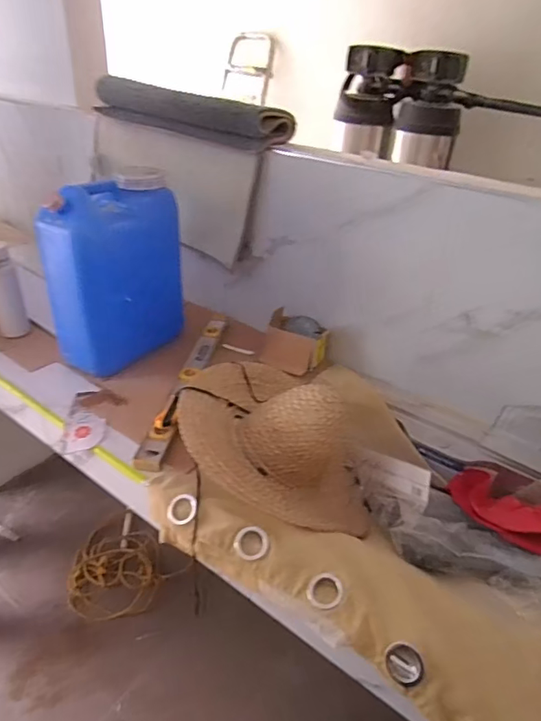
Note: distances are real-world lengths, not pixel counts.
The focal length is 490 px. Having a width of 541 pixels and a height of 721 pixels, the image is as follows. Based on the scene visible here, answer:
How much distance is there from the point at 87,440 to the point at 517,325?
949 millimetres

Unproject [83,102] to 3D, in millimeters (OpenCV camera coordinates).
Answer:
(-659, -912, 1752)

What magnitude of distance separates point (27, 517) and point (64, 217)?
158.9cm

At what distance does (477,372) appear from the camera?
44.91 inches

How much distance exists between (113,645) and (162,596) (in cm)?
20.9

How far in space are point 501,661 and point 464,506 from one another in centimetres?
32.5

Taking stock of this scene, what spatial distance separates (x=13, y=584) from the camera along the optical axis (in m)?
1.885

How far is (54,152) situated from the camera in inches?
75.89

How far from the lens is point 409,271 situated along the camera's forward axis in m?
1.174

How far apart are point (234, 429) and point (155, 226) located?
1.882ft

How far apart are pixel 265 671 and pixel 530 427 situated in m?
1.065

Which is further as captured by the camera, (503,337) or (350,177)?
(350,177)

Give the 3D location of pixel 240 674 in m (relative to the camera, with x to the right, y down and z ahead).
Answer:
(-0.094, 0.971, 1.514)

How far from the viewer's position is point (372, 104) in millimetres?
2354

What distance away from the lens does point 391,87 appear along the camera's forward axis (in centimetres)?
228.4

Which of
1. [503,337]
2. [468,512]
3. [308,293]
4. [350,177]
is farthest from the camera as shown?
[308,293]

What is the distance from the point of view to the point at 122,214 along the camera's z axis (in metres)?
1.173

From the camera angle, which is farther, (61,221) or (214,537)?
(61,221)

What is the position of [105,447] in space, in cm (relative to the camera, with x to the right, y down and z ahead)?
(-35.1, 18.7, 105.0)

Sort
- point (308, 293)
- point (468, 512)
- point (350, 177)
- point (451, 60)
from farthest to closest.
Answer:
point (451, 60) → point (308, 293) → point (350, 177) → point (468, 512)

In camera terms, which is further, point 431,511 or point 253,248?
point 253,248

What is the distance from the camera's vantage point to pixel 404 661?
0.696m

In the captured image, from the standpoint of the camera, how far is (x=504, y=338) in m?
1.065
